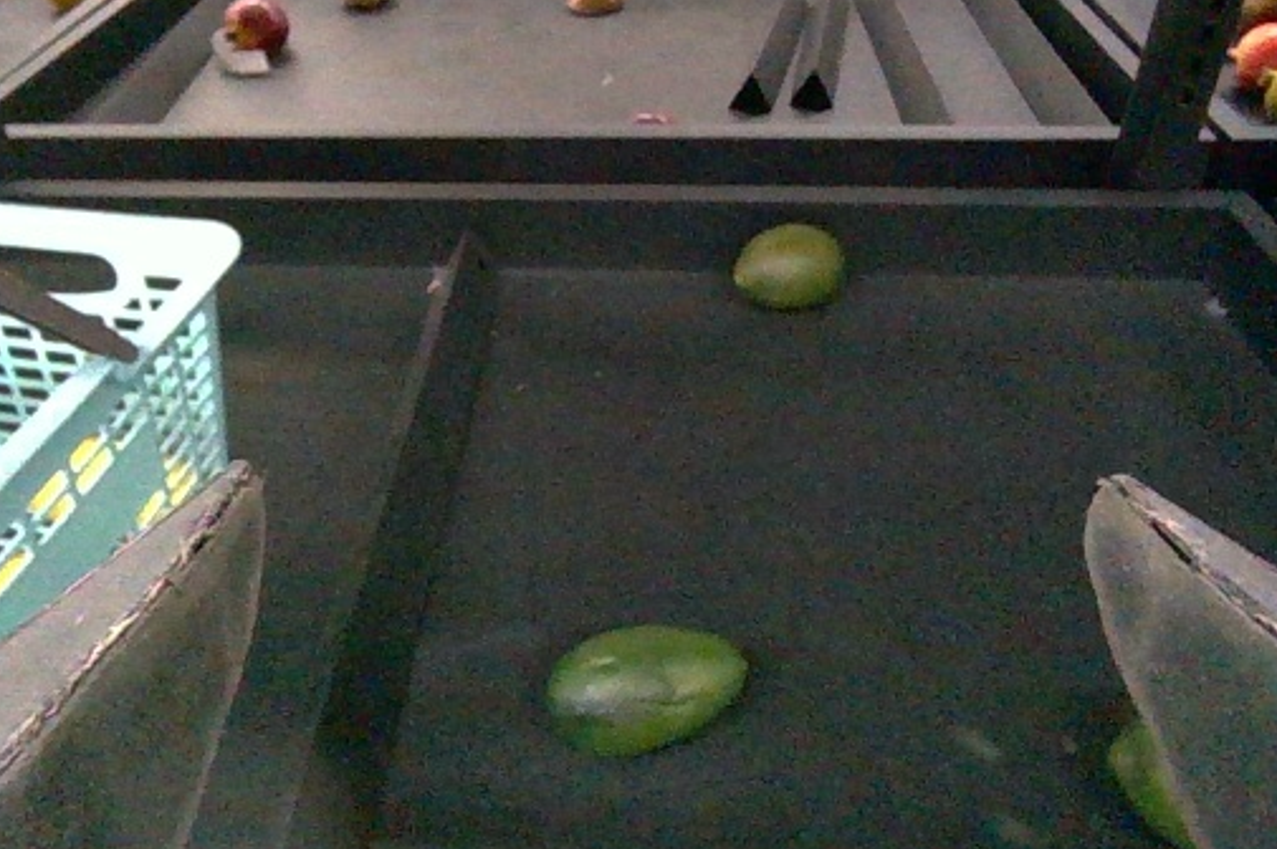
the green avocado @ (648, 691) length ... 10.0 cm
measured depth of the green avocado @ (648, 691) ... 49.6 cm
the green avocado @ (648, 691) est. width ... 5.9 cm
